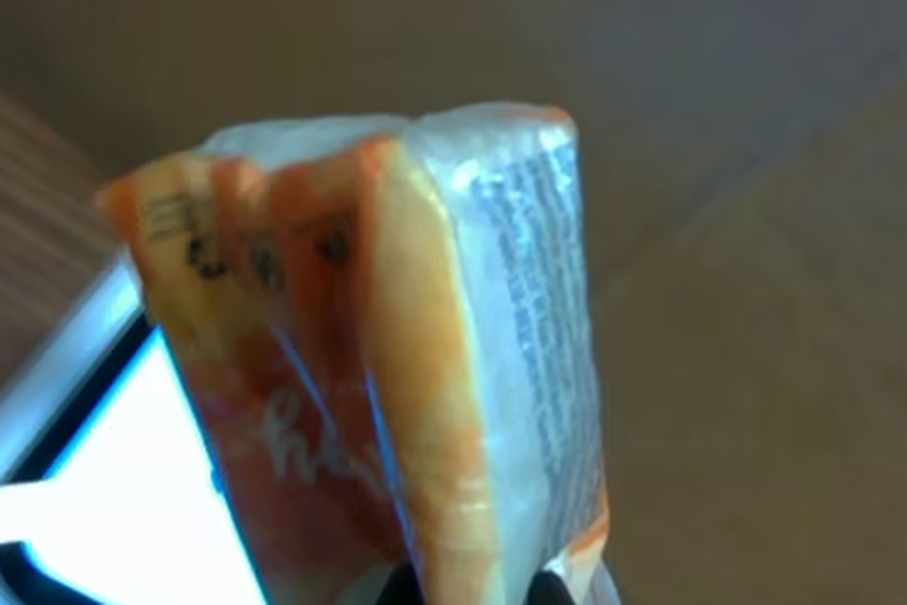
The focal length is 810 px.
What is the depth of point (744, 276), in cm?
22.3
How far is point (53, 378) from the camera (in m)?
0.133
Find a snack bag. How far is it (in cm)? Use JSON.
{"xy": [355, 246], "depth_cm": 7.2}
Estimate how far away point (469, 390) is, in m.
0.073
